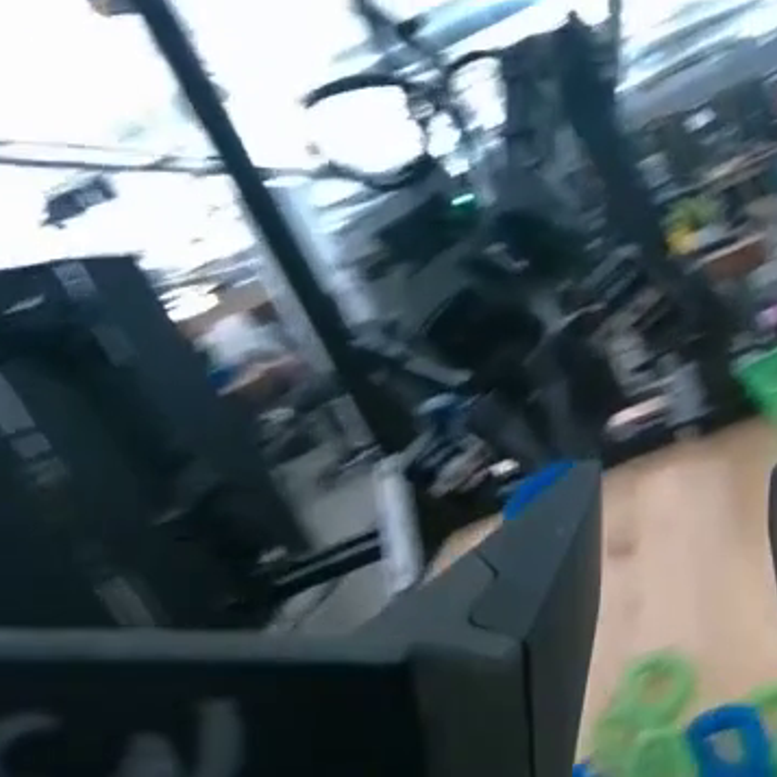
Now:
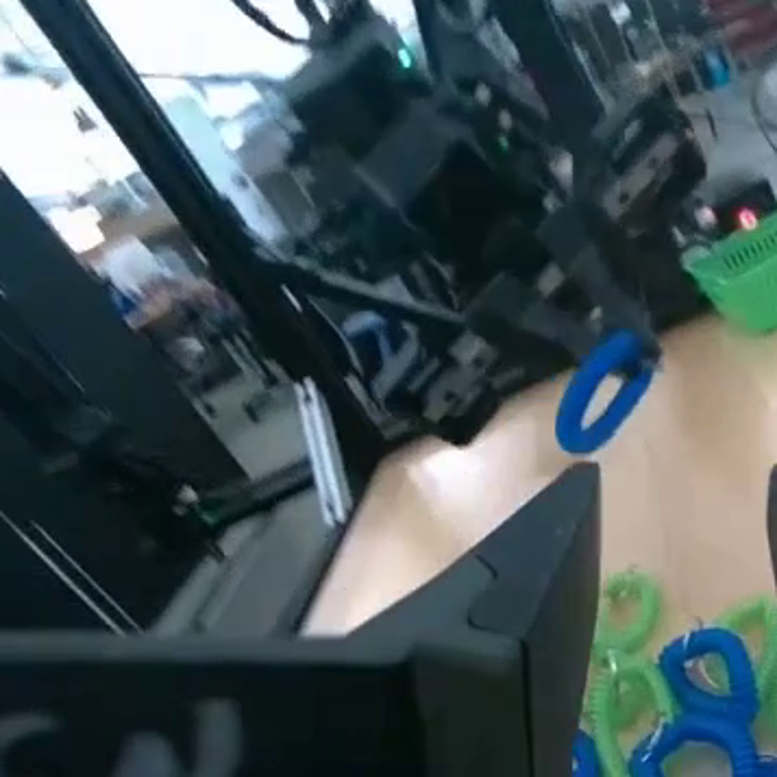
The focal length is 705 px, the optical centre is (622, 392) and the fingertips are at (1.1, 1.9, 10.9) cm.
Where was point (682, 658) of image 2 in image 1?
[707, 730]
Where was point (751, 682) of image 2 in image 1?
[766, 755]
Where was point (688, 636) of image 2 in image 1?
[714, 711]
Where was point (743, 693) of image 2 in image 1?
[758, 764]
